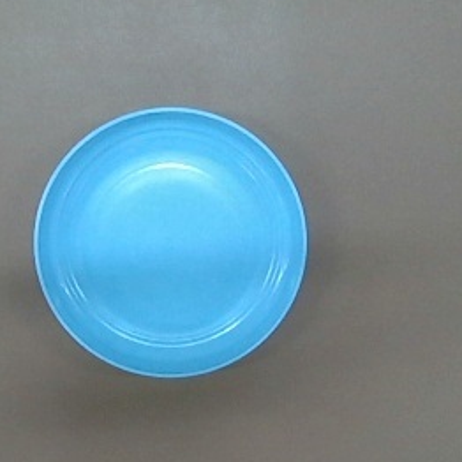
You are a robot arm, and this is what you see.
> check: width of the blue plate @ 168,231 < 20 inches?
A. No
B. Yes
B
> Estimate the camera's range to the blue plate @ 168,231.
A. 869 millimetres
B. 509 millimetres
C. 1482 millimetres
B
